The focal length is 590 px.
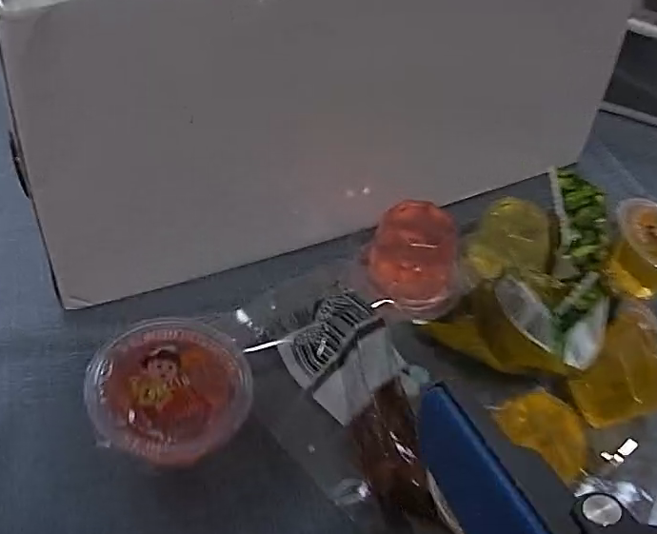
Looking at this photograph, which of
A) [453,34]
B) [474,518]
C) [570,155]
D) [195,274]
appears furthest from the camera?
[570,155]

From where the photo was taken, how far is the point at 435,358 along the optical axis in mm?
214

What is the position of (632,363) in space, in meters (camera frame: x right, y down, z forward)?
(0.112, 0.036, 0.191)

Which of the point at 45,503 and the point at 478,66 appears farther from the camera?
the point at 478,66

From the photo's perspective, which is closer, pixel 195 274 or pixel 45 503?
pixel 45 503

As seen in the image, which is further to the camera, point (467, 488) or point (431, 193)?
point (431, 193)

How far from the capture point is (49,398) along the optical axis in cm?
17.6

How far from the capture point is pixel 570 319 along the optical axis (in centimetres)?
18.6

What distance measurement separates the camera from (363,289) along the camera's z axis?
230mm

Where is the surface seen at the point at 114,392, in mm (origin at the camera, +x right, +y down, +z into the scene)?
(-58, 36, 153)

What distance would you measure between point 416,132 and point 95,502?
6.85 inches

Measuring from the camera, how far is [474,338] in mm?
198

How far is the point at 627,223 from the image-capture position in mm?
242

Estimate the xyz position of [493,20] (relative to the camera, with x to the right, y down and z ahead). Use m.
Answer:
(0.067, -0.090, 0.203)

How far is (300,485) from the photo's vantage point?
0.568 feet

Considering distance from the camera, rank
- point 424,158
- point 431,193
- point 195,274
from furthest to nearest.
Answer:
point 431,193 → point 424,158 → point 195,274

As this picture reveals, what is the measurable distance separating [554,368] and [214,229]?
128 millimetres

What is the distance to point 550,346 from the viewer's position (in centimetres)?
18.0

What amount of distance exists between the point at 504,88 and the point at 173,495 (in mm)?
200

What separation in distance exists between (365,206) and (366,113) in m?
0.05

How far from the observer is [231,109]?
0.567 feet

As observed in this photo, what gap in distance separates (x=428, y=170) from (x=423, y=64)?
0.06 meters

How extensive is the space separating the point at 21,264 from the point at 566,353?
20.6cm
